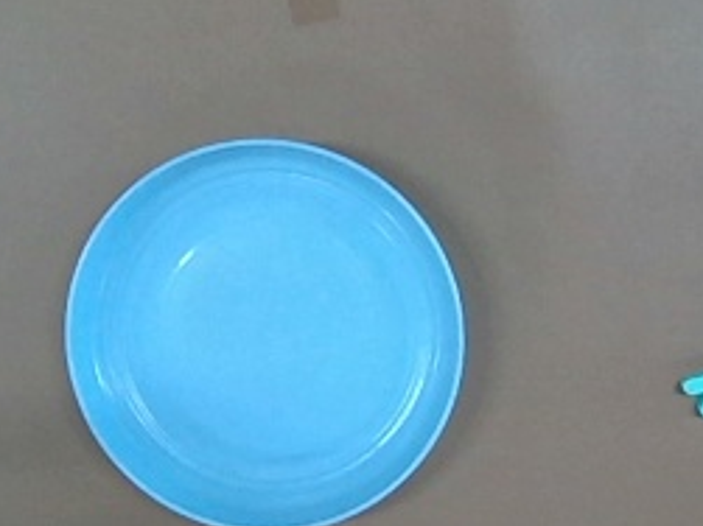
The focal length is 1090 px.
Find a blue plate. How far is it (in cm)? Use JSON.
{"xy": [264, 339], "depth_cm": 55.4}
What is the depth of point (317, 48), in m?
0.542
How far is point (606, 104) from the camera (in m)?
0.543
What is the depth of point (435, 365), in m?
0.546
